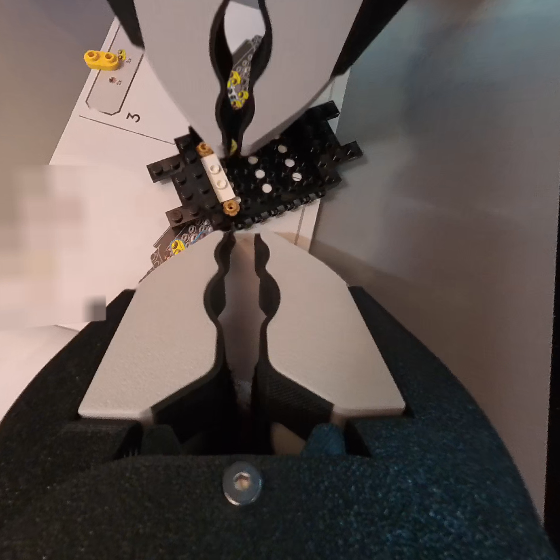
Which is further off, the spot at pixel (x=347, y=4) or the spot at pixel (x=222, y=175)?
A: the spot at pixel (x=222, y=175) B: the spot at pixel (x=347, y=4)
A
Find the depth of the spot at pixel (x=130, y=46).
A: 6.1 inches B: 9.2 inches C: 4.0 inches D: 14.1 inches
A
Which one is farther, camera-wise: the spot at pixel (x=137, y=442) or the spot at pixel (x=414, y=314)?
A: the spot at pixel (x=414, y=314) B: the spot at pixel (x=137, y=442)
A
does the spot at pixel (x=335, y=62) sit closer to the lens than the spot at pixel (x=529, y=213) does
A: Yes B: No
A
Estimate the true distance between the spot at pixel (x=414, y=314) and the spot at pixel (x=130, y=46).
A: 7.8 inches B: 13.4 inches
A
